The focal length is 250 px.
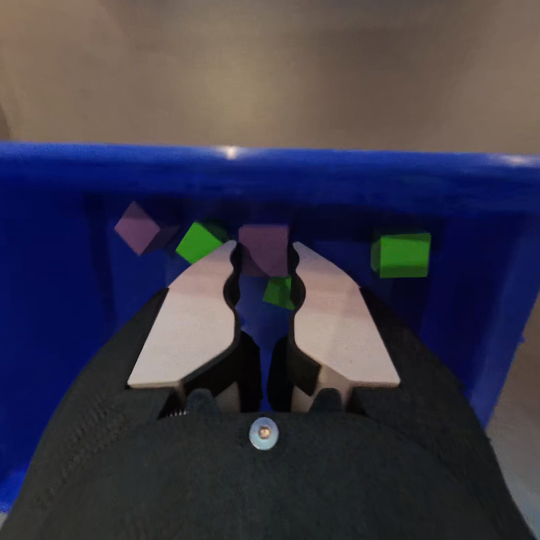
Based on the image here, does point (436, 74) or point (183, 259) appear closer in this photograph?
point (436, 74)

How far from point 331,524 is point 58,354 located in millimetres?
228

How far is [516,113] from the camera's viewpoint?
13.2 centimetres

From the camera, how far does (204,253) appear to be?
157 mm

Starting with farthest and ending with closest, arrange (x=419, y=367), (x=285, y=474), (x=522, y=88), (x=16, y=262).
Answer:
1. (x=16, y=262)
2. (x=522, y=88)
3. (x=419, y=367)
4. (x=285, y=474)

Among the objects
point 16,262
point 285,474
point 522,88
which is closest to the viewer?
point 285,474

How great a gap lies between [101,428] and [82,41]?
22.8 centimetres

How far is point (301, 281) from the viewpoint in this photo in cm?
9.8

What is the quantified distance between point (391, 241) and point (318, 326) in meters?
0.084

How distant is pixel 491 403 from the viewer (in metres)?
0.127

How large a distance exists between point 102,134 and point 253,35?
4.78 inches

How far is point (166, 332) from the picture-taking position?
2.99 inches

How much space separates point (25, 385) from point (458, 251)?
0.292 m

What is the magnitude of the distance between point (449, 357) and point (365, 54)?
0.584ft

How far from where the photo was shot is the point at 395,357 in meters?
0.069

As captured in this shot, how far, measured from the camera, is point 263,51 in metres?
0.142

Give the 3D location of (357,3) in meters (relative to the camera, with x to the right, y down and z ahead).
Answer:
(0.046, -0.142, 0.128)

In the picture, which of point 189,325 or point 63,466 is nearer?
point 63,466

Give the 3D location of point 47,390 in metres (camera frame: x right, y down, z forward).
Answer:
(-0.167, 0.090, 0.184)

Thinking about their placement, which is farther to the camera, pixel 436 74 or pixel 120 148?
pixel 436 74

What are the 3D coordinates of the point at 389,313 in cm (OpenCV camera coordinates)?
(4.0, 1.4, 8.3)

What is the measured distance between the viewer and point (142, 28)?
0.148 m

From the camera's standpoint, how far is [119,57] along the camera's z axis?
155mm
